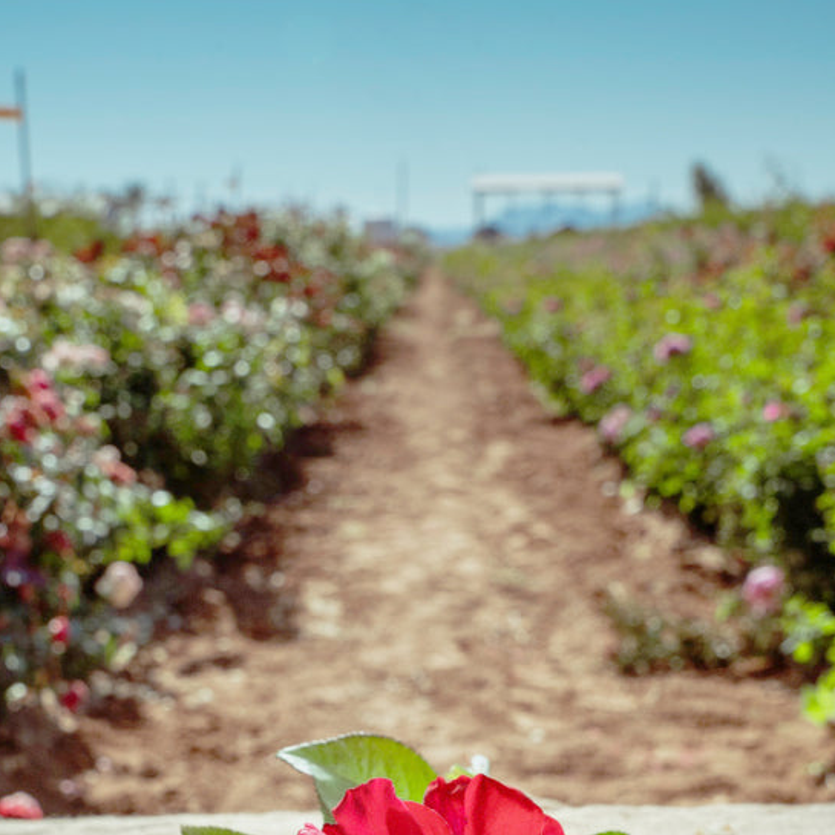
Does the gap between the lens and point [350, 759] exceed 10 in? Yes.
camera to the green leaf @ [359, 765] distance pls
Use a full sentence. The green leaf @ [359, 765] is at a depth of 22.6 in.
